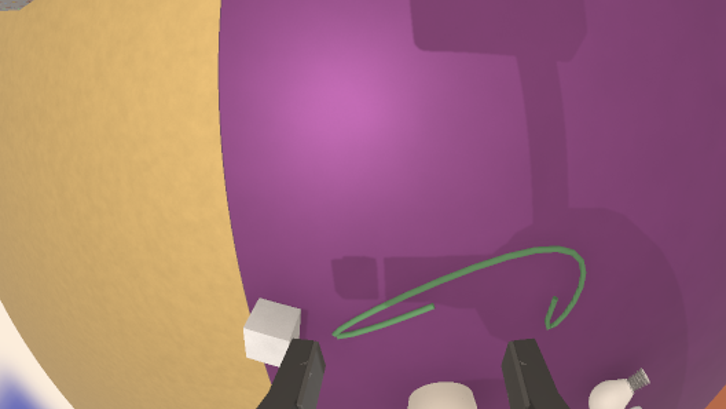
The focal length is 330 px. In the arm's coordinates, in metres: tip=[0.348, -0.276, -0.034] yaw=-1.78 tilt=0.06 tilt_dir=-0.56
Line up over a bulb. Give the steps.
Bulb: pixel (615, 395)
Going straight down, the gripper lands at: (411, 270)
Error right in the image ≈ 0.161 m
Error up in the image ≈ -0.119 m
Image right, in the arm's axes = (cos(yaw), sin(yaw)) = (cos(-1.78), sin(-1.78)) = (-0.208, -0.978)
Image up, in the arm's axes = (-sin(yaw), cos(yaw)) = (0.978, -0.208)
Move = error right × image right + error up × image up = 0.161 × (-0.208, -0.978) + (-0.119) × (0.978, -0.208) = (-0.150, -0.133) m
Goal = tip + move = (0.348, -0.276) + (-0.150, -0.133) = (0.198, -0.409) m
Length of the move = √((-0.150)² + (-0.133)²) = 0.200 m
Lined up before the move (within 0.02 m)? 0.200 ≥ 0.02, so no
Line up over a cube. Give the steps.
Cube: pixel (271, 331)
Going straight down, the gripper lands at: (411, 270)
Error right in the image ≈ -0.074 m
Error up in the image ≈ -0.026 m
Image right, in the arm's axes = (cos(yaw), sin(yaw)) = (cos(-1.78), sin(-1.78)) = (-0.208, -0.978)
Image up, in the arm's axes = (-sin(yaw), cos(yaw)) = (0.978, -0.208)
Move = error right × image right + error up × image up = -0.074 × (-0.208, -0.978) + (-0.026) × (0.978, -0.208) = (-0.010, 0.078) m
Goal = tip + move = (0.348, -0.276) + (-0.010, 0.078) = (0.338, -0.198) m
Length of the move = √((-0.010)² + 0.078²) = 0.079 m
Lined up before the move (within 0.02 m)? 0.079 ≥ 0.02, so no
